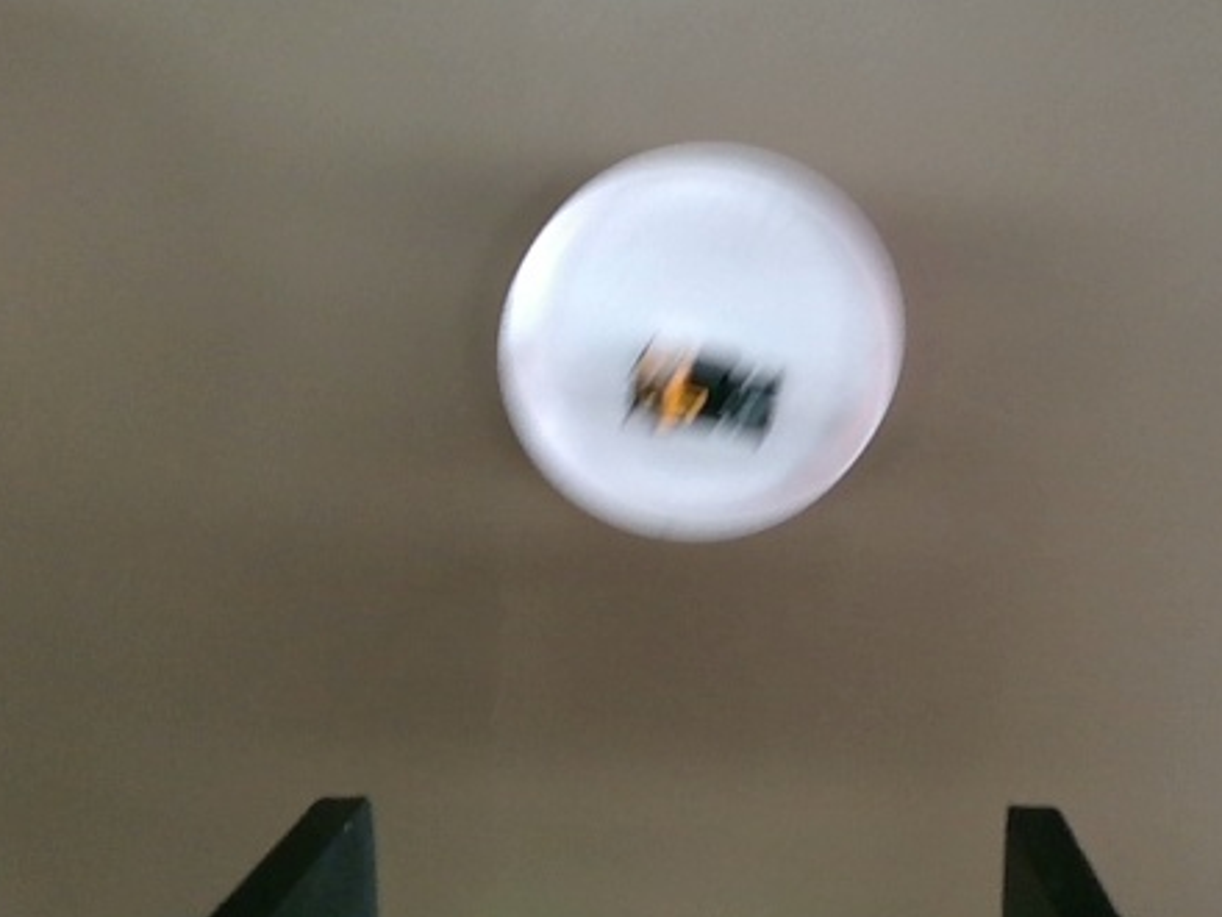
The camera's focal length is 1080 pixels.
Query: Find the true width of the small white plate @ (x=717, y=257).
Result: 19.0 cm.
